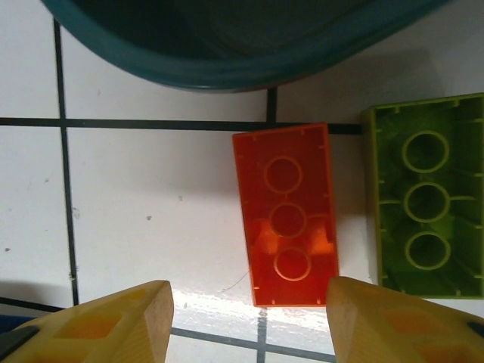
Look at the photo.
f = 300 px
To be horizontally centred in the photo, the green lego near 424,145 would need to move left.
Since the orange lego near 283,164 won't move, the green lego near 424,145 must go to the left in the image to meet it.
